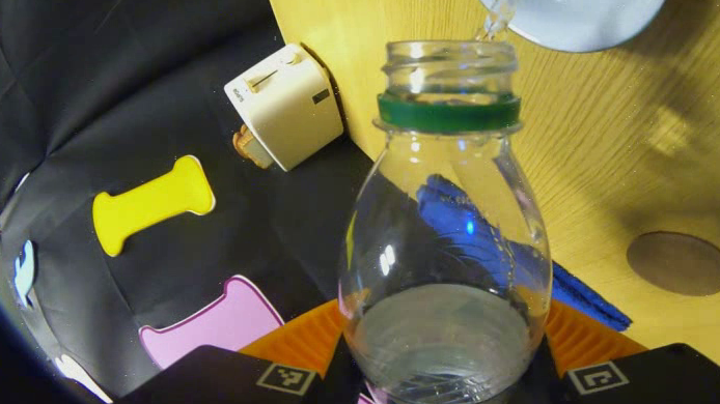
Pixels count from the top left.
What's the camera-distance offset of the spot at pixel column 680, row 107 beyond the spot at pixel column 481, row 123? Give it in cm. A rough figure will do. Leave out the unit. 3
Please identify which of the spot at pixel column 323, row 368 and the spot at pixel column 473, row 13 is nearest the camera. spot at pixel column 323, row 368
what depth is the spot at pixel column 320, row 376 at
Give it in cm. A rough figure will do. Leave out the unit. 8
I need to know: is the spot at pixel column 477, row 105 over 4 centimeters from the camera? Yes.
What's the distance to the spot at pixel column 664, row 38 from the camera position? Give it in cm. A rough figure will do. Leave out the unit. 8
